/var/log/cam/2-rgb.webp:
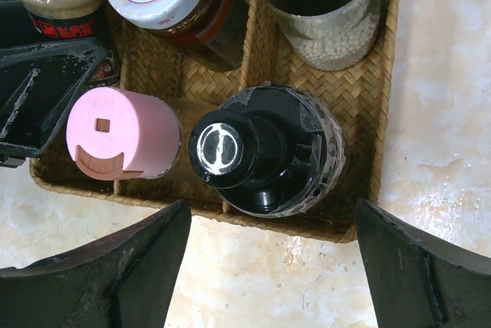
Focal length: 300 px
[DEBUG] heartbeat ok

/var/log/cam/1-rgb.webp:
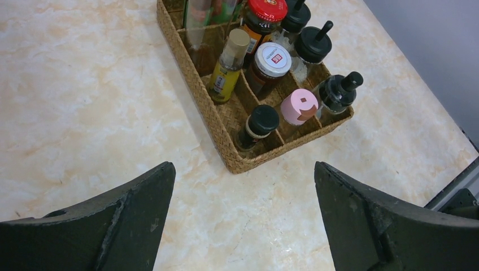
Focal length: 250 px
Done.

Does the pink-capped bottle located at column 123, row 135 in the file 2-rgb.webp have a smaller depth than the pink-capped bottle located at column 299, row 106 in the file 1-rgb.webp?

Yes

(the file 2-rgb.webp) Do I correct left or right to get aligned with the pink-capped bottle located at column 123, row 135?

Left

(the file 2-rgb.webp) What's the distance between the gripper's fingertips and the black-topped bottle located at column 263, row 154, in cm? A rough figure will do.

6 cm

